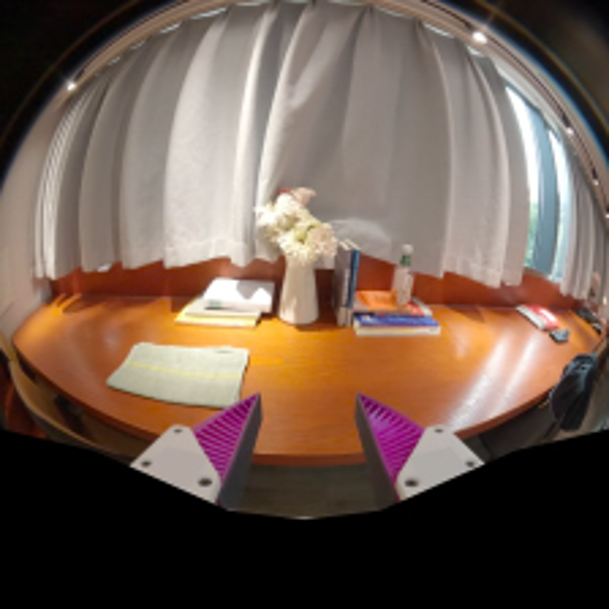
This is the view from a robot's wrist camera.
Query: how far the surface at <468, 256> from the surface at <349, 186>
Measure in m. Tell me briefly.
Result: Straight line: 0.553 m.
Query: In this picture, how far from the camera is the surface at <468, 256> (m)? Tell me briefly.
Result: Maybe 0.767 m.
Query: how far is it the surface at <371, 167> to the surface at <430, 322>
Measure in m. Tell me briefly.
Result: Just about 0.530 m.
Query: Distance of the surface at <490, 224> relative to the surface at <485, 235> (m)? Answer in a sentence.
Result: They're about 0.055 m apart.
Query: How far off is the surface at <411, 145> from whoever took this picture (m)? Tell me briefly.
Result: Depth: 0.597 m.
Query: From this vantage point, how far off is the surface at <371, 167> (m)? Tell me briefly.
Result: Estimated at 0.634 m.
